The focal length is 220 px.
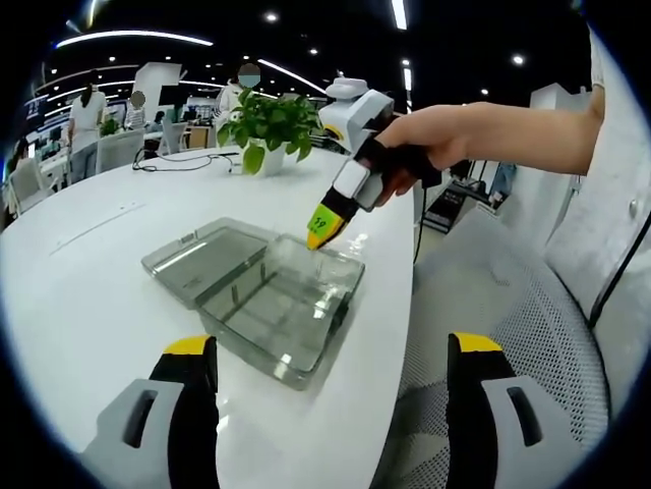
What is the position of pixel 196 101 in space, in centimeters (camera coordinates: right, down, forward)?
(-315.6, -338.4, 352.9)

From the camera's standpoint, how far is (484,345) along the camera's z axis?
7.6cm

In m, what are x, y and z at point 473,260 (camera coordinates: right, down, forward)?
(0.199, 0.023, 0.249)

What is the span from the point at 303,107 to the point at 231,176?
12.85 inches

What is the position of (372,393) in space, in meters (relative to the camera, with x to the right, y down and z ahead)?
(0.040, 0.139, 0.162)

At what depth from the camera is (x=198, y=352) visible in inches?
2.82

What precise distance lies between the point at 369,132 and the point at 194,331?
10.21 inches

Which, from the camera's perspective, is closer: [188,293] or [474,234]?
[188,293]

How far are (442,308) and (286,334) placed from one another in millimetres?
198

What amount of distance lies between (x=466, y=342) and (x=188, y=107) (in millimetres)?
5789

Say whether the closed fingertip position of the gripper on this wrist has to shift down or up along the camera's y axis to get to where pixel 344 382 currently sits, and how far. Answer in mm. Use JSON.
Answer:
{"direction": "down", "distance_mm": 70}

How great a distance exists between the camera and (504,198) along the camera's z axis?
196.7 centimetres

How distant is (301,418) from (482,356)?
143mm

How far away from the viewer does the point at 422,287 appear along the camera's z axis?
0.32 m

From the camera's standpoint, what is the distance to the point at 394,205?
2.362 feet

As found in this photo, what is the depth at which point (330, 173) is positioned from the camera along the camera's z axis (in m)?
0.93

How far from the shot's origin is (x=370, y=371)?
7.25 inches

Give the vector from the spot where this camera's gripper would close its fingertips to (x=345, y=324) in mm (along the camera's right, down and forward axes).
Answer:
(15, 34, 119)

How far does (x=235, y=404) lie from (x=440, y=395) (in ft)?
0.60

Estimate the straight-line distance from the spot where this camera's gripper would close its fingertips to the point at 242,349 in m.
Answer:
0.09

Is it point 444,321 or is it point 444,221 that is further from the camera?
point 444,221

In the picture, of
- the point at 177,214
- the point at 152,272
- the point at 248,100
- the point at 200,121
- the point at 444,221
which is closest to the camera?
the point at 152,272

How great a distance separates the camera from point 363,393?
16.1cm

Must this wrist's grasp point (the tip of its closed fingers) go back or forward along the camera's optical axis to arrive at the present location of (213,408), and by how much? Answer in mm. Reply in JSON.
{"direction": "back", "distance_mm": 62}

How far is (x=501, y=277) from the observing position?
188 mm

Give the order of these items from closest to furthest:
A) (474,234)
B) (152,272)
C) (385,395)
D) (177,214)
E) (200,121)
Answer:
(385,395), (152,272), (474,234), (177,214), (200,121)

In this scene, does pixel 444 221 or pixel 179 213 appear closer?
pixel 179 213
